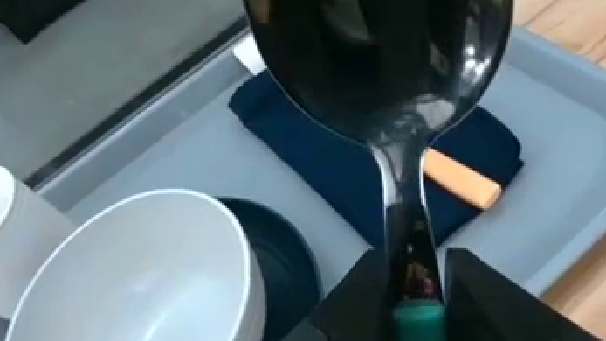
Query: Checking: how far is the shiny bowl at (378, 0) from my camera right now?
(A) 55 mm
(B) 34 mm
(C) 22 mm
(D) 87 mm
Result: (D)
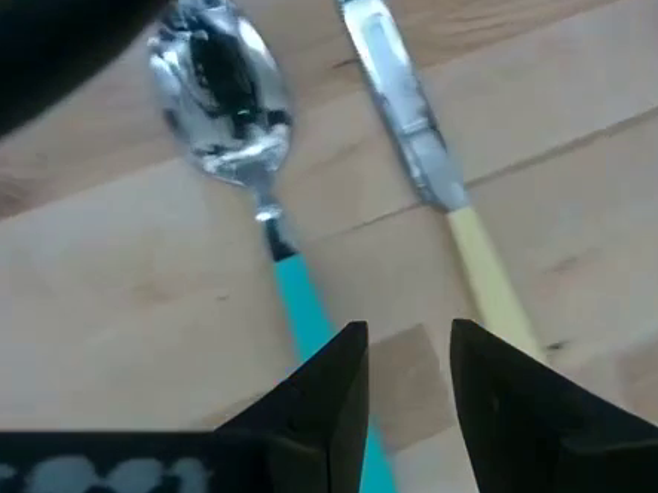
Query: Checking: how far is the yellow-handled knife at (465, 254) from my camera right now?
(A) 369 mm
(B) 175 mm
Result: (B)
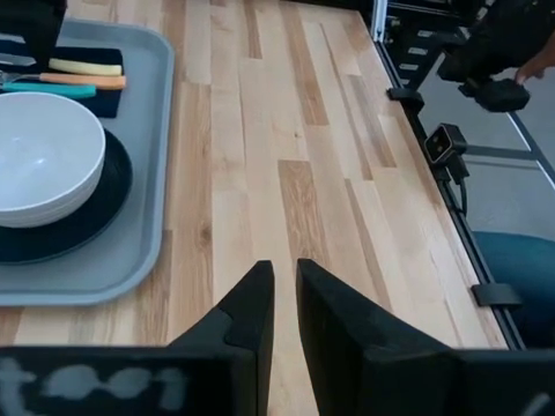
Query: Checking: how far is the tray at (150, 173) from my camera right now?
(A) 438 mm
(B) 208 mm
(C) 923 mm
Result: (A)
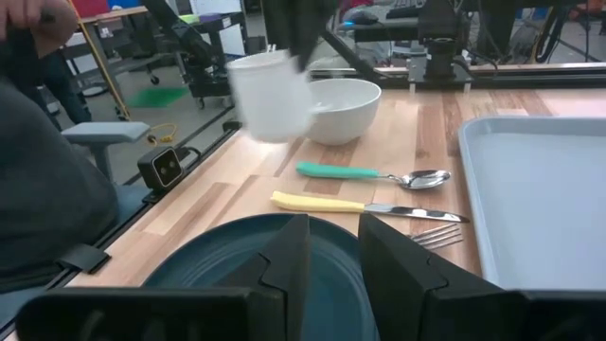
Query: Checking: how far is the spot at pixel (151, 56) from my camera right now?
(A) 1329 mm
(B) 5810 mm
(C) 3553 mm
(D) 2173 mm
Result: (C)
